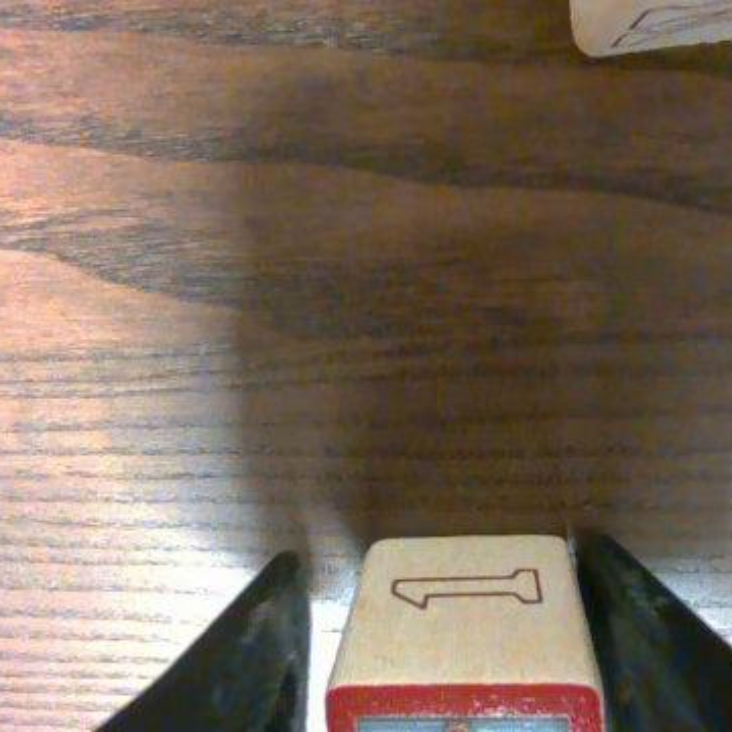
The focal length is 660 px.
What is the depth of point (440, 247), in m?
0.086
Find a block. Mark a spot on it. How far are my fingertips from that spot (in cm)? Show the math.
Where the fingertips would meet: at (429, 605), depth ≈ 9.5 cm
Block: at (466, 657), depth ≈ 7.4 cm
Forward = object depth − fingertip depth = 7.4 − 9.5 = -2.1 cm
Right of the fingertips ≈ 0.4 cm
Down from the fingertips ≈ -0.2 cm
Total distance = √(forward² + right² + down²) = √((-2.1)² + 0.4² + (-0.2)²) = 2.1 cm
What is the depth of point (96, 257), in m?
0.090
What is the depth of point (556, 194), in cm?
8.3
